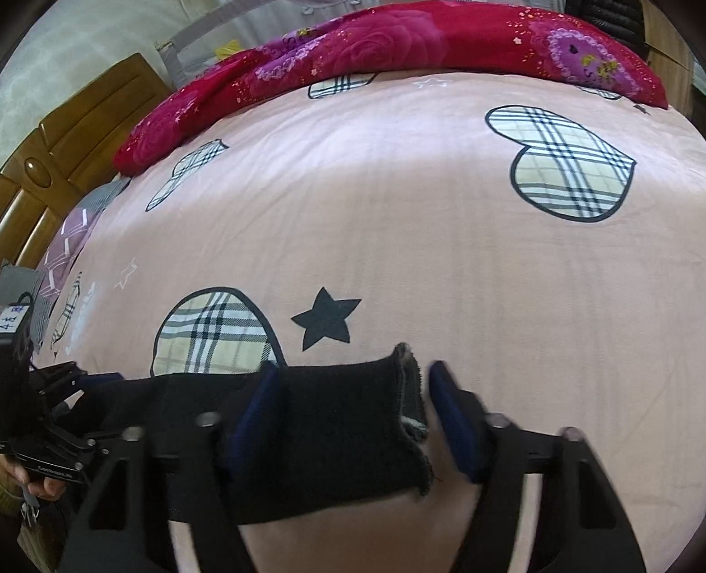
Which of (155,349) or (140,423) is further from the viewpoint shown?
(155,349)

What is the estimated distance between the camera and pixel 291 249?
0.22 metres

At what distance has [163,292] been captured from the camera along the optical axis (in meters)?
0.25

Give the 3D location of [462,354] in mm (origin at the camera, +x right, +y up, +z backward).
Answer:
(60, -37, -140)

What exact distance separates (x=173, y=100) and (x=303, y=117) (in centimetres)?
61.1

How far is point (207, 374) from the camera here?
177 mm

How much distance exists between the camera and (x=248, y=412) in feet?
0.27

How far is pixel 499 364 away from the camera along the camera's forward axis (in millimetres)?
130

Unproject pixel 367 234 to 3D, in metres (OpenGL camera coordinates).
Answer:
(0.010, 0.038, -0.203)

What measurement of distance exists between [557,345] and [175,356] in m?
0.28

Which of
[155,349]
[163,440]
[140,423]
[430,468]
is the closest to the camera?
[163,440]

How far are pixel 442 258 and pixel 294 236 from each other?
0.395 feet

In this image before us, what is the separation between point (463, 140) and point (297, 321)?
0.753 ft

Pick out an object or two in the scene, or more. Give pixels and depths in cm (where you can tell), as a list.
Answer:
- black star (326, 322): 17.5 cm
- red floral quilt (378, 45)
- wooden headboard (53, 162)
- pants (341, 428): 11.1 cm
- sheet (445, 266): 17.2 cm

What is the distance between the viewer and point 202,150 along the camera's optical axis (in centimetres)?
45.4

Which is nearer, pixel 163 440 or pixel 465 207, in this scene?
pixel 163 440

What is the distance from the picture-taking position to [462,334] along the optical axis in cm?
14.6

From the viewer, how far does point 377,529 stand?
10.1 cm
